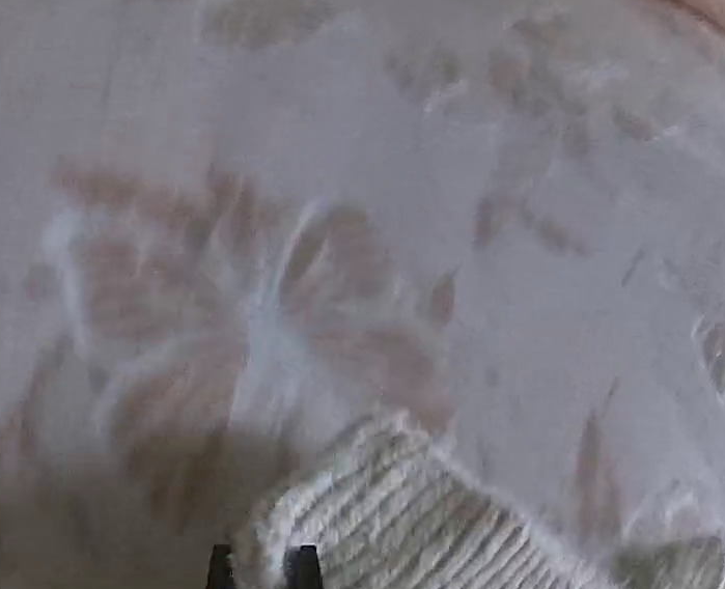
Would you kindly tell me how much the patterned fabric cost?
I can't tell from the photo
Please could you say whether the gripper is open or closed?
The gripper is open, with a gap between its two dark tips.
Check whether the spot at pixel (71, 364) lies at a greater depth than the spot at pixel (139, 101).
no
Roughly how far is the spot at pixel (714, 295) from the pale floral cover at (58, 190) in the actual scene?
The pale floral cover at (58, 190) lies at a distance from the spot at pixel (714, 295) of about 313 mm.
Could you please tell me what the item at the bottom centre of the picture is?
A ribbed, off-white piece of fabric
